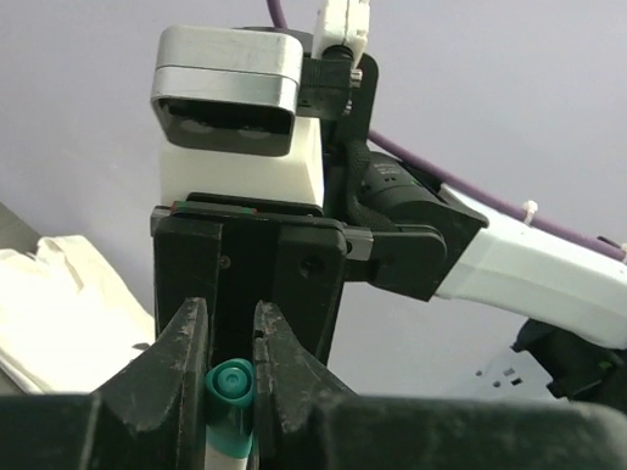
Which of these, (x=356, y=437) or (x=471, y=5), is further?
(x=471, y=5)

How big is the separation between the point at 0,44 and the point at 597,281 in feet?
2.218

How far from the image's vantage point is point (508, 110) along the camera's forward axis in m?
0.660

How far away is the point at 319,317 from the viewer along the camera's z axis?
17.4 centimetres

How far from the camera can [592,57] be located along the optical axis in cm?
64.7

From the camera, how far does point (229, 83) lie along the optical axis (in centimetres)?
14.4

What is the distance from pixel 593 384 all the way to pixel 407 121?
1.174 feet

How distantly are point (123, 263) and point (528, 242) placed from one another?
1.758 feet

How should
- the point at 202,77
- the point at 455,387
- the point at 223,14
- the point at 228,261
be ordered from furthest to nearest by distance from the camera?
the point at 455,387, the point at 223,14, the point at 228,261, the point at 202,77

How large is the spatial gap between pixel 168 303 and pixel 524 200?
0.607 m

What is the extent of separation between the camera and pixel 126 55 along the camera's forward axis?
62.4 cm

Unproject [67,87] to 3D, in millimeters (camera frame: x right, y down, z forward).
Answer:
(-310, -187, 630)

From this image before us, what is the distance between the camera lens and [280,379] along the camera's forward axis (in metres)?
0.087

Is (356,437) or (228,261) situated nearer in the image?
(356,437)

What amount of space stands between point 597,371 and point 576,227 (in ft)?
1.087

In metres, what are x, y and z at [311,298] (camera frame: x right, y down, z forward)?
(-0.001, 0.021, 0.172)

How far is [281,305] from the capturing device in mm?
172

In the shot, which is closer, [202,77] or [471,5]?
[202,77]

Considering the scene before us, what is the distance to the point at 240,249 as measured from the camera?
0.580 feet

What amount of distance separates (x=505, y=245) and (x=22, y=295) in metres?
0.435

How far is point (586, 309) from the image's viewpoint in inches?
14.75

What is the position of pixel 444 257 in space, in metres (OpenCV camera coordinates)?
(0.065, 0.012, 0.280)

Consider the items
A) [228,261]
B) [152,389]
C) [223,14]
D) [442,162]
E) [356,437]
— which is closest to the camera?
[356,437]
